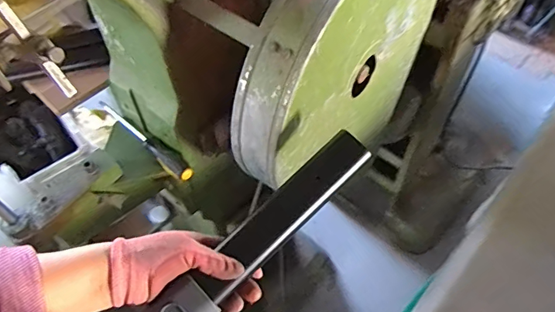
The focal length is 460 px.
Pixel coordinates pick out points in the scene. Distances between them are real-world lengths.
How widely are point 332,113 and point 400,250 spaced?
1.016 meters

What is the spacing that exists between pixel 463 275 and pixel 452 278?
0.023m

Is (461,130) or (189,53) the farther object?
(461,130)

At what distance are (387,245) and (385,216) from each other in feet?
0.325

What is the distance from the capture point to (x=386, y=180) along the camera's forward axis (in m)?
1.498

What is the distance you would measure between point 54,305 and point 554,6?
2.322 metres

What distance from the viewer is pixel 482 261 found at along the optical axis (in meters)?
0.734

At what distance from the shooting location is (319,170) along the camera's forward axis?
0.511 m

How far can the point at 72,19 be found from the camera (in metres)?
1.046

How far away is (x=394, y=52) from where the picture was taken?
74.4cm

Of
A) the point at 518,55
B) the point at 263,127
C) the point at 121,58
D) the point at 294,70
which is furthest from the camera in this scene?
the point at 518,55

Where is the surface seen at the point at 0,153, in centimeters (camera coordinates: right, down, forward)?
(-92.7, -0.8, 155.2)

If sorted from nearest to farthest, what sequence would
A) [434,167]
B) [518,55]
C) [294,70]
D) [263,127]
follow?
[294,70], [263,127], [434,167], [518,55]

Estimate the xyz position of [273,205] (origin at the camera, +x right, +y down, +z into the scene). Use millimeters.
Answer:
(-4, 53, 501)

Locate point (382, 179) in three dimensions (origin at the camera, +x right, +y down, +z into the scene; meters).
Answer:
(0.341, 0.076, 1.499)

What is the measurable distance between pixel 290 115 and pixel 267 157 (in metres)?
0.071

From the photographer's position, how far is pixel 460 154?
5.427ft

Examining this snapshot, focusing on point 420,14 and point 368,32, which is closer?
point 368,32

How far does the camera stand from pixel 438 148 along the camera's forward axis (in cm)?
156.8

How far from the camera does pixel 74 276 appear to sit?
43.0cm

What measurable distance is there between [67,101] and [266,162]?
0.566 meters

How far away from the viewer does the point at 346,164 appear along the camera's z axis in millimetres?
513

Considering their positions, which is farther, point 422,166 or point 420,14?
point 422,166
